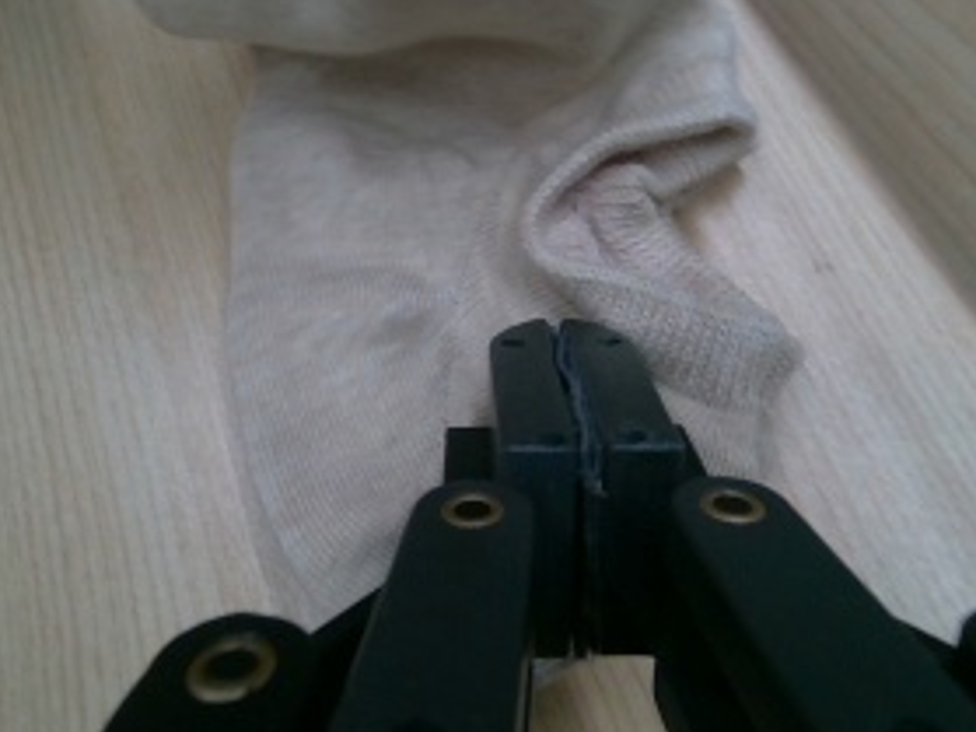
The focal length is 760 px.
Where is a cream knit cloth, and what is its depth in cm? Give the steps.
Location: (498, 106)
Opposite edges: (231, 260), (752, 121)
Size in the image = sqrt((752 - 231)^2 + (260 - 121)^2) = 539 px
Real size: about 8.5 cm
Distance from the camera = focal length * real size / size in the image = 760 * 8.5 / 539 = 12.0 cm
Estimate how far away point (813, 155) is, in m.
0.128
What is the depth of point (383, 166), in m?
0.121
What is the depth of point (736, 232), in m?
0.124
